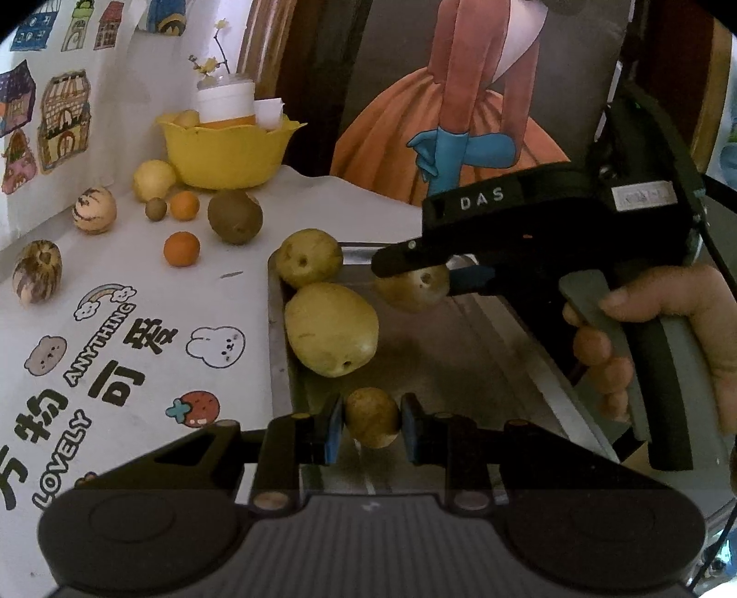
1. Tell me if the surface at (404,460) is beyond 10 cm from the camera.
Yes.
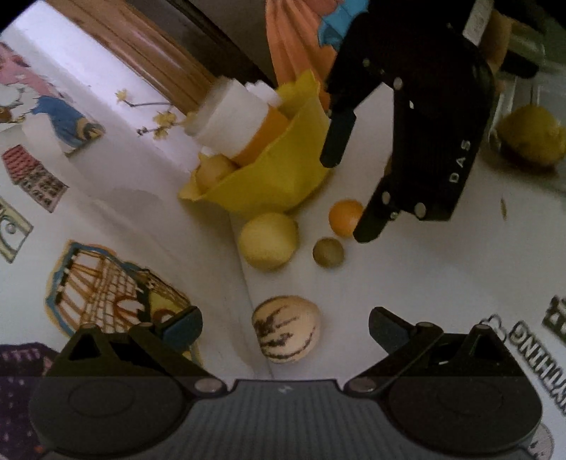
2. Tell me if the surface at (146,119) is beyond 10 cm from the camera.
Yes.
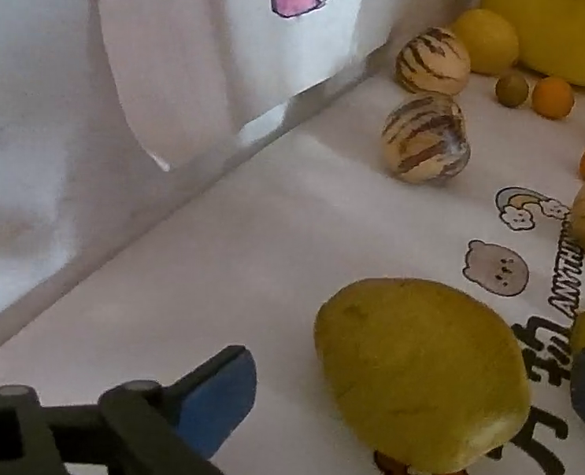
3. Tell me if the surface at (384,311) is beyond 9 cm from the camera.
Yes.
